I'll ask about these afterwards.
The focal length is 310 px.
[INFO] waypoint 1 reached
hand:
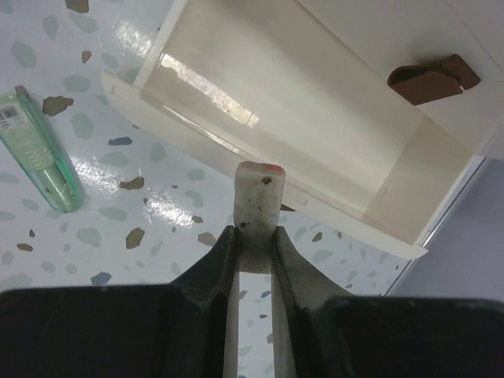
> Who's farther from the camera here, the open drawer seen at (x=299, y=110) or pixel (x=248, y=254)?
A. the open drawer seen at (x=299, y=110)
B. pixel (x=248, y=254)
A
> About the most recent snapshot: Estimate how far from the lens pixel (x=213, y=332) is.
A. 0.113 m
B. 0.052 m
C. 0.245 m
B
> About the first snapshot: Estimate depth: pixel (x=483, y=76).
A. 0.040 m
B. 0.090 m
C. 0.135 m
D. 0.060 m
C
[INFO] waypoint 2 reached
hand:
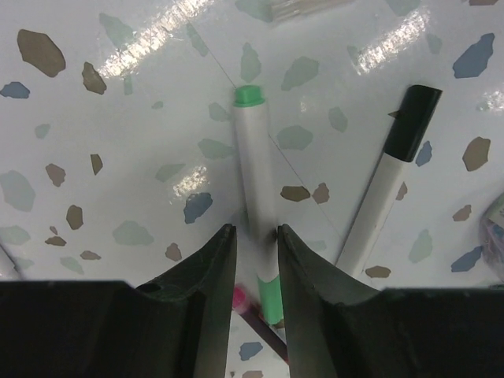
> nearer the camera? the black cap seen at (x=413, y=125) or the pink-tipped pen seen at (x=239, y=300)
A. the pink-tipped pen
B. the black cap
B
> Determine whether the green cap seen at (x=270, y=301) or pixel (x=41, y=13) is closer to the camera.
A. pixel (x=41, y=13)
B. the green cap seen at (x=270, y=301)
A
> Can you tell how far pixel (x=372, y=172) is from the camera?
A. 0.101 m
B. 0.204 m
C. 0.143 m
C
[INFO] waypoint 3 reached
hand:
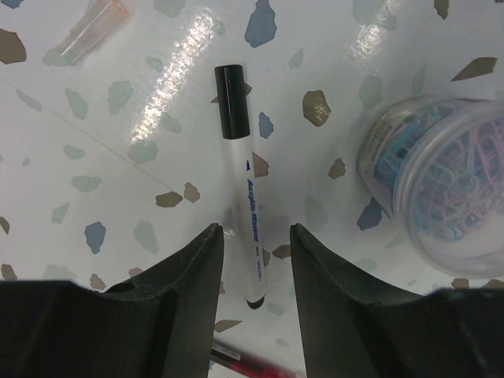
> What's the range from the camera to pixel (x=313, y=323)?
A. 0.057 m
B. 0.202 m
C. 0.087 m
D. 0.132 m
C
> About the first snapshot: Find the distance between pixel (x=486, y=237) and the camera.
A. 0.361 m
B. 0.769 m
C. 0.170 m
A
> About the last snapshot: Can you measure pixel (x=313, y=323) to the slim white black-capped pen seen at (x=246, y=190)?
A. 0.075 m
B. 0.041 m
A
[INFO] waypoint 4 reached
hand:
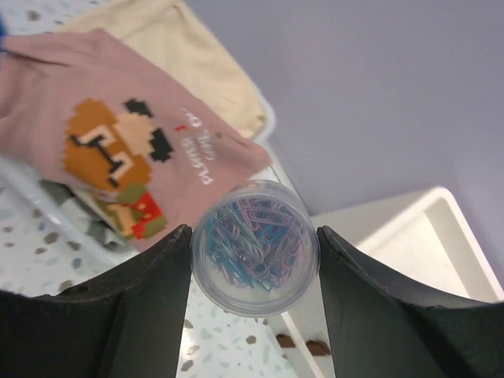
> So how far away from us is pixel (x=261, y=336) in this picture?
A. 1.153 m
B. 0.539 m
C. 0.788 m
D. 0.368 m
B
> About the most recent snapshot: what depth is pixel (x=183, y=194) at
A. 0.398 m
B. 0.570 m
A
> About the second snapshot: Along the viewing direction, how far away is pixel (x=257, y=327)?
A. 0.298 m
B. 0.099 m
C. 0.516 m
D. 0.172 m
D
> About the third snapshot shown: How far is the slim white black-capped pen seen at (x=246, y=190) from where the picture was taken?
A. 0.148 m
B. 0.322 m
A
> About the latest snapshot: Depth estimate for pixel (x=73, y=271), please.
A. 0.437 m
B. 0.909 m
A
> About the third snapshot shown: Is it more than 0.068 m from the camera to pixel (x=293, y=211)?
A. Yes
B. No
A
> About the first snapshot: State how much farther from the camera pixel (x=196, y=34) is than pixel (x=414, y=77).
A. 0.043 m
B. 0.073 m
B
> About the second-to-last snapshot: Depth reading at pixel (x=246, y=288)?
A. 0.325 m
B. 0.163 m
B
